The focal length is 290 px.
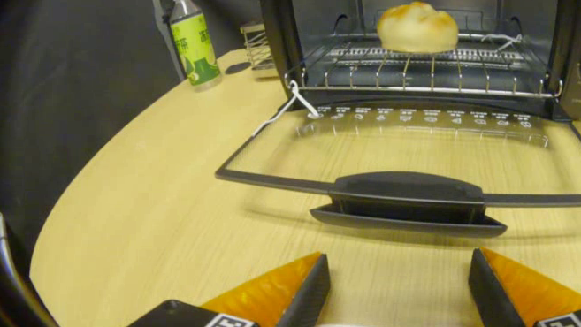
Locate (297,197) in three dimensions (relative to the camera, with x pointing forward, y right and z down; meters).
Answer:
(0.230, 0.005, 0.031)

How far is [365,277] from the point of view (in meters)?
0.157

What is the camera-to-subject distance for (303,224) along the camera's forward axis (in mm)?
207

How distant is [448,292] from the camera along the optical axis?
129mm

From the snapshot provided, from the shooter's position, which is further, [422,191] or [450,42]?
[450,42]

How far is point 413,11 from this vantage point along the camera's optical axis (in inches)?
7.84

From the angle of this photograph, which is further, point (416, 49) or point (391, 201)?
point (416, 49)

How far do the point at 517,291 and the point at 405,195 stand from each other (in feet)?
0.259

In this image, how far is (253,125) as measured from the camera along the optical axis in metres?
0.345

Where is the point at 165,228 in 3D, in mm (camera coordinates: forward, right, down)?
(249, -123, 67)

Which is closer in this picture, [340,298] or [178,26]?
[340,298]

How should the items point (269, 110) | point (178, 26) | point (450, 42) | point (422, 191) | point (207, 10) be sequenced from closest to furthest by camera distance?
point (422, 191) → point (450, 42) → point (269, 110) → point (178, 26) → point (207, 10)

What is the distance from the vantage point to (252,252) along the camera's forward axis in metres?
0.200

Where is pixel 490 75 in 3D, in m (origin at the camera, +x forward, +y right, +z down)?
(0.226, 0.193, -0.105)

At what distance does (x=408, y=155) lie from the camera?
8.92 inches

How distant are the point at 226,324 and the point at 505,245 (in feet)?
0.530

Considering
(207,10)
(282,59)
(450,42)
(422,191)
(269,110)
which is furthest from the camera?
(207,10)

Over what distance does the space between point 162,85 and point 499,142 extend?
0.882 meters

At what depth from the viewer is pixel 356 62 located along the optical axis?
1.028 feet

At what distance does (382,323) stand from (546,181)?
0.169m

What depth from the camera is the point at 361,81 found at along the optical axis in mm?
275

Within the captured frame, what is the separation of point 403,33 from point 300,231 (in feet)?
0.663

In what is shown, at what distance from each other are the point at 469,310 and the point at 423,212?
71 mm
